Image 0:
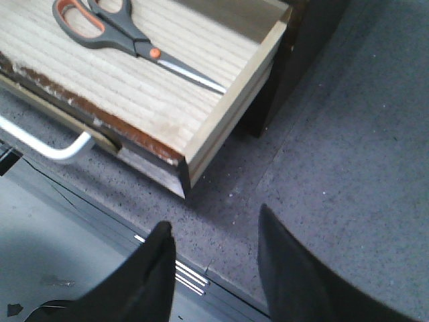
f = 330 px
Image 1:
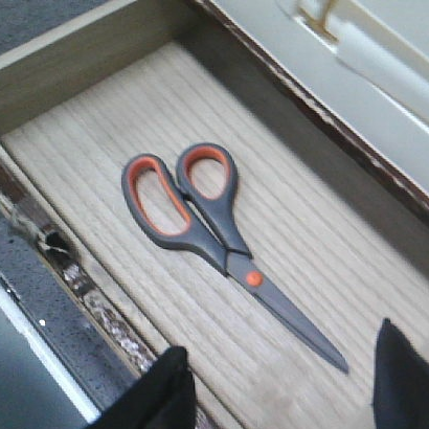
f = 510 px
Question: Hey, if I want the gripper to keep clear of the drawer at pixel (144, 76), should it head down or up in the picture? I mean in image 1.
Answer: down

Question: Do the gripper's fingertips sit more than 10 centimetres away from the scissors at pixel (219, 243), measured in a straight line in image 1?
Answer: yes

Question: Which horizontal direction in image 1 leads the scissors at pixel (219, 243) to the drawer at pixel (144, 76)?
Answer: left

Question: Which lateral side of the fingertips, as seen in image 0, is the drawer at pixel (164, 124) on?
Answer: left

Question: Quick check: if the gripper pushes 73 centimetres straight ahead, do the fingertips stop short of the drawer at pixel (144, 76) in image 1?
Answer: no

